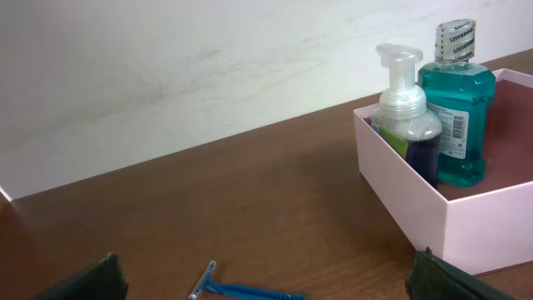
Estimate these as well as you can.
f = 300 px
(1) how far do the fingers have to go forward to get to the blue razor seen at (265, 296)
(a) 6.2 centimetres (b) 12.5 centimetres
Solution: b
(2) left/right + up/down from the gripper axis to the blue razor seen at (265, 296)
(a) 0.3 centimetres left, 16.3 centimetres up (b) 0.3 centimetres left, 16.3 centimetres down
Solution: b
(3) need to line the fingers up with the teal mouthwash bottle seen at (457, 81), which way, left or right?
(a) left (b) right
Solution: b
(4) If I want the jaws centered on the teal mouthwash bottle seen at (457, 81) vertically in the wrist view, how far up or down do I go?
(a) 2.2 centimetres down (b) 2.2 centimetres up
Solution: b
